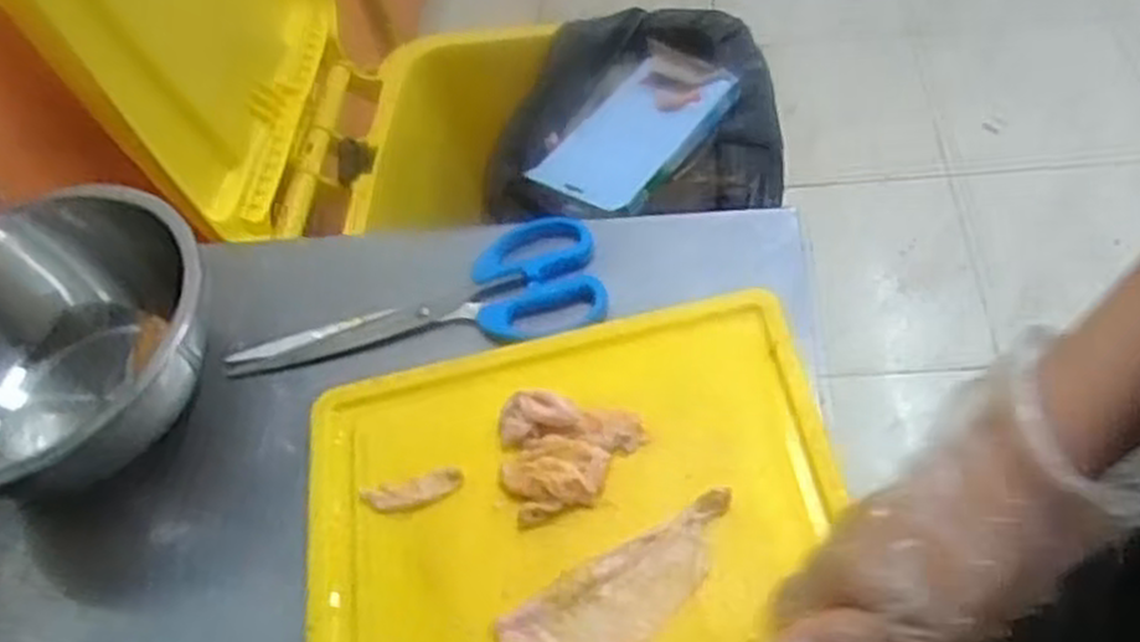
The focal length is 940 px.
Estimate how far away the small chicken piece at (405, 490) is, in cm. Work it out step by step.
Edge pixels: (362, 502), (462, 475)
Actual size ≈ 4.9 cm
Size in the image = √((462 − 362)² + (502 − 475)²) = 104 px
Depth = focal length × actual size ÷ size in the image = 940 × 4.9 ÷ 104 = 44.3 cm
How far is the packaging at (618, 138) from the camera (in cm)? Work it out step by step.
Edge pixels: (706, 61), (569, 202)
Actual size ≈ 19.5 cm
Size in the image = √((706 − 569)² + (202 − 61)²) = 197 px
Depth = focal length × actual size ÷ size in the image = 940 × 19.5 ÷ 197 = 93.0 cm
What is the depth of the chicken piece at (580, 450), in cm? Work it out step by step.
Edge pixels: (498, 440), (645, 440)
Actual size ≈ 6.9 cm
Size in the image = 645 − 498 = 147 px
Depth = focal length × actual size ÷ size in the image = 940 × 6.9 ÷ 147 = 44.1 cm
